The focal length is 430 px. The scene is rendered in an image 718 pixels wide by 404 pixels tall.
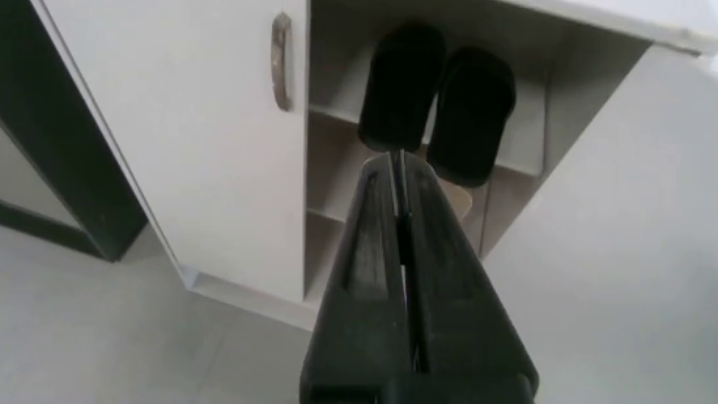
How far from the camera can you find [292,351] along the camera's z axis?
961 millimetres

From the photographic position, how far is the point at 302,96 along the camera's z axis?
44.4cm

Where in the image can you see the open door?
(655, 243)

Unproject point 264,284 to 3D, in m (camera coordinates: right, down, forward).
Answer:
(-0.188, 0.165, 0.860)

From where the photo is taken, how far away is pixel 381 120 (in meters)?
0.493

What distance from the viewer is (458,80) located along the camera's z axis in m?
0.499

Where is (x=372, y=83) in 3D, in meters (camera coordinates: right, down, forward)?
(0.016, -0.141, 0.499)

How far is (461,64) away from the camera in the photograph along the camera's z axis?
0.504 metres

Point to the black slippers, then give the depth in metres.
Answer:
[475, 113], 0.489 metres

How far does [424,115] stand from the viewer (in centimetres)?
49.6

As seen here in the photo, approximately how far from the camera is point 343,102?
51.1cm

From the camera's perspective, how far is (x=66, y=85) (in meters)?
0.680
